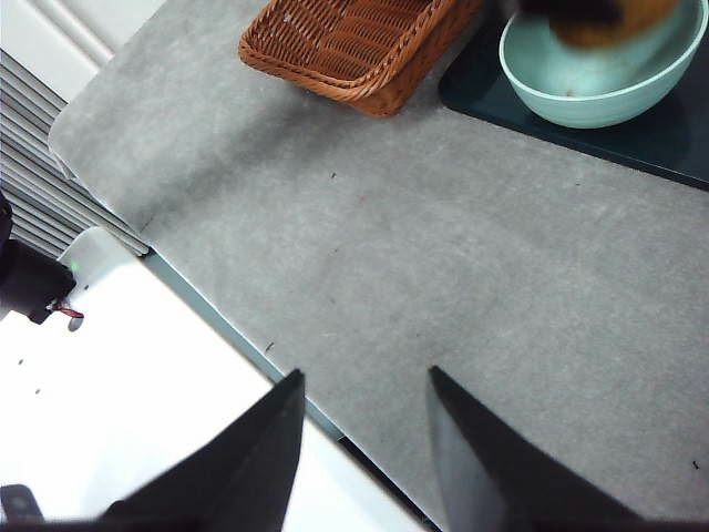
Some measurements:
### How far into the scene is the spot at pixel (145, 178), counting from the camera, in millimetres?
548 mm

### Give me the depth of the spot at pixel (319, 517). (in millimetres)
308 mm

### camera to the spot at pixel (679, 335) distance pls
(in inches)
11 in

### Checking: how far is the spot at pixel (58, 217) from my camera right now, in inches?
59 in

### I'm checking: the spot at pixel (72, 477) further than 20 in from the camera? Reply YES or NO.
NO

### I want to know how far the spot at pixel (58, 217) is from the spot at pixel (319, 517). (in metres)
1.50 m

